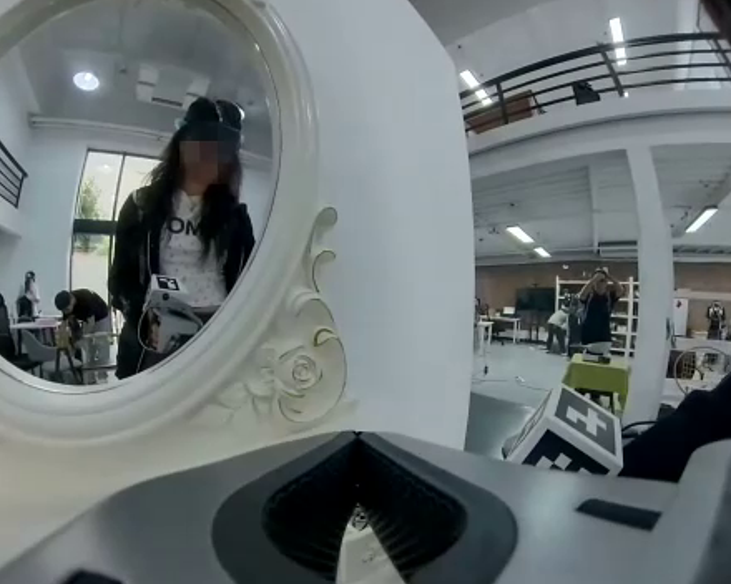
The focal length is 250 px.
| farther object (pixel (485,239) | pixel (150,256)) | Pixel (485,239). |
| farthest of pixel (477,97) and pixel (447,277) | Pixel (477,97). |
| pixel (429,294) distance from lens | 57 cm. |
